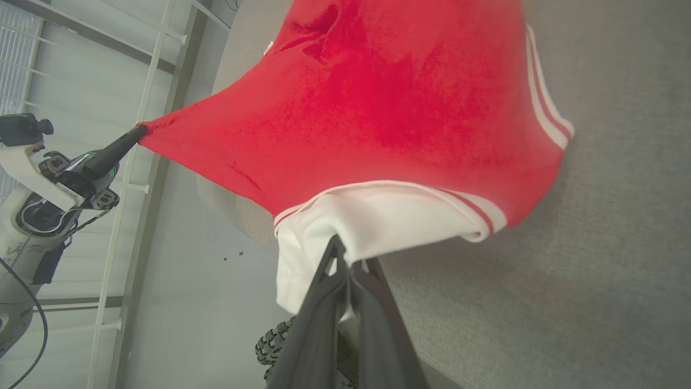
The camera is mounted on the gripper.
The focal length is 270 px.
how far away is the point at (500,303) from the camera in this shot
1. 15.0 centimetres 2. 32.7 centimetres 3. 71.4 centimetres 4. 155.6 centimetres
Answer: 1
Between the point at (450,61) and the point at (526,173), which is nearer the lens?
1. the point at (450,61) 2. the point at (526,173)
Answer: 2
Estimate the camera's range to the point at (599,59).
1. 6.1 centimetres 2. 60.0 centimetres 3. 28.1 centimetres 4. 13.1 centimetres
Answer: 4
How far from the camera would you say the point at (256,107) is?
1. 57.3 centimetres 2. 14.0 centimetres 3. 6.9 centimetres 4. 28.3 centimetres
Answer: 4
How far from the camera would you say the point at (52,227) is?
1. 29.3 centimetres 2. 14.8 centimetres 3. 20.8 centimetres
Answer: 1
